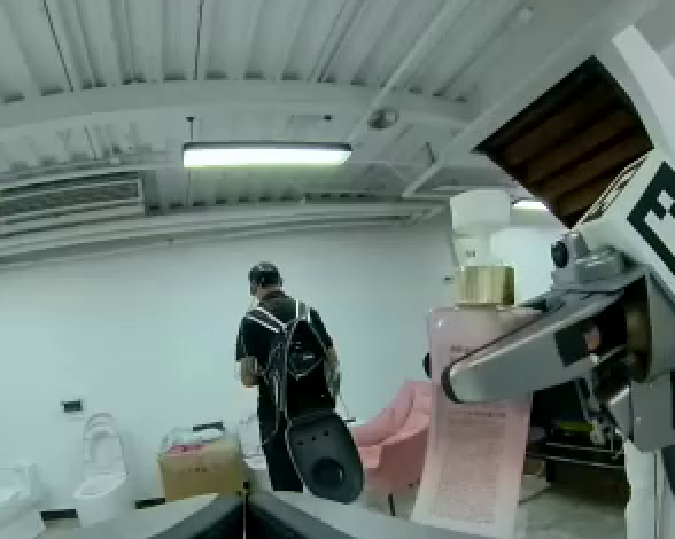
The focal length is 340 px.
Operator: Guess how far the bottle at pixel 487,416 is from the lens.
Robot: ~0.17 m
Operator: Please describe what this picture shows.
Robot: The picture shows a white-walled room in which a pink bottle with a gold collar is near a grey mechanical gripper, while a person in dark clothing stands in the background with their back to the camera.
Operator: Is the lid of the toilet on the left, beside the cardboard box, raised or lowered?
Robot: The lid of that toilet is raised.
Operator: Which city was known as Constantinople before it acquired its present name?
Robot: Istanbul was formerly known as Constantinople.
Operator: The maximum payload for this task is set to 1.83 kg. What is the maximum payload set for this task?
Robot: The maximum payload is set to 1.83 kg.
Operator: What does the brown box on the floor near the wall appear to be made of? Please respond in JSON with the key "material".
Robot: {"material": "cardboard"}
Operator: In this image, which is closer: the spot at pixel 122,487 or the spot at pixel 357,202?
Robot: the spot at pixel 122,487
